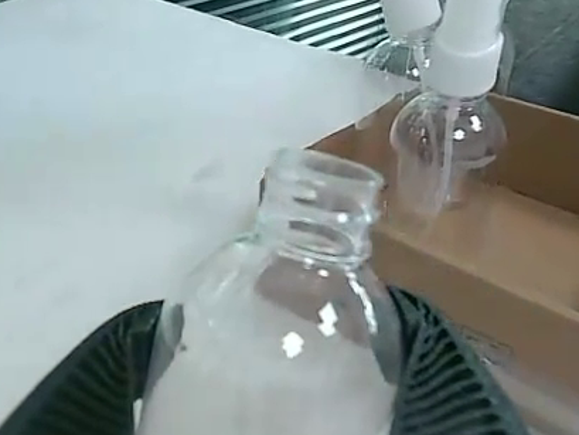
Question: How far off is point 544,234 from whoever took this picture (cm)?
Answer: Close to 32.6 cm.

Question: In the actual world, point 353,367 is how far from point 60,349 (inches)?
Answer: 6.9 in

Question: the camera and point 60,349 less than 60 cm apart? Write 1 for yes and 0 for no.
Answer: 1

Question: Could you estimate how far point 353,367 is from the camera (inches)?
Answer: I'd estimate 4.5 in.

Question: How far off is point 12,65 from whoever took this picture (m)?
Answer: Close to 0.499 m.

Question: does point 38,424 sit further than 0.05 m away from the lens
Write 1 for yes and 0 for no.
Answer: 1

